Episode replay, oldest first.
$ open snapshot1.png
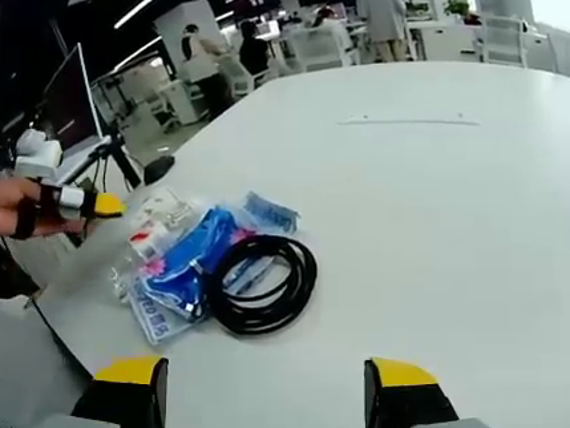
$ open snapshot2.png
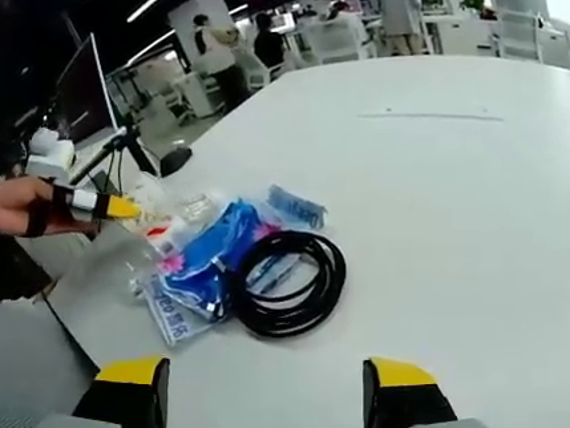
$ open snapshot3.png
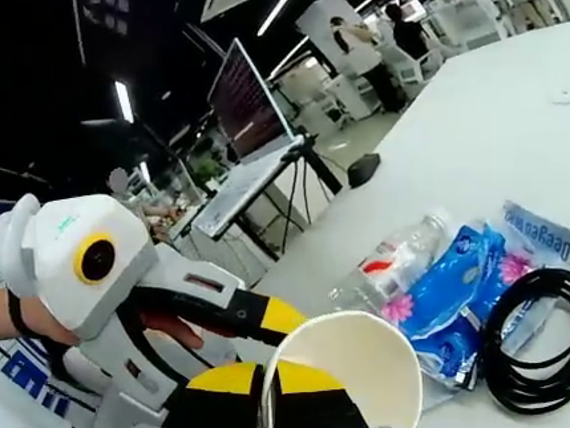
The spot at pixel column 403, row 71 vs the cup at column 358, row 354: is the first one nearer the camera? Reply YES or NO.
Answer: NO
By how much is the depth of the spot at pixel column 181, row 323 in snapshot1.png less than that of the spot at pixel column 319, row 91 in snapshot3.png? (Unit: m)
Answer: 4.352 metres
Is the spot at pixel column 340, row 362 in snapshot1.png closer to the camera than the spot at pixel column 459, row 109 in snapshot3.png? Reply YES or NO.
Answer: YES
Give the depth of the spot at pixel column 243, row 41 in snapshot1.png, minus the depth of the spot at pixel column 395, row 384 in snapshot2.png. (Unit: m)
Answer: 2.612 metres
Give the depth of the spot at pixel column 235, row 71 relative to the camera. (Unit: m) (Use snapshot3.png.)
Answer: About 0.541 metres
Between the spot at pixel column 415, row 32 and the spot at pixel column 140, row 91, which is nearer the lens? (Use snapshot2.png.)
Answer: The spot at pixel column 415, row 32
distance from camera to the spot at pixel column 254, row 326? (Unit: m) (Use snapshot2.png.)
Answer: About 0.227 metres
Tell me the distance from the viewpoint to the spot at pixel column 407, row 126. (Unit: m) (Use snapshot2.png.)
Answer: About 0.430 metres
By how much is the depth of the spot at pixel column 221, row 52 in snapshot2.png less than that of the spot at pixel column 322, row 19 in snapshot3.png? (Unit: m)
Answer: 1.420 metres
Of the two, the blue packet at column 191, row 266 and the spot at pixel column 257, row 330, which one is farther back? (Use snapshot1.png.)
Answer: The blue packet at column 191, row 266
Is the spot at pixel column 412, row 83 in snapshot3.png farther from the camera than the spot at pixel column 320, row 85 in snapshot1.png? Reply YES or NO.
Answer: YES
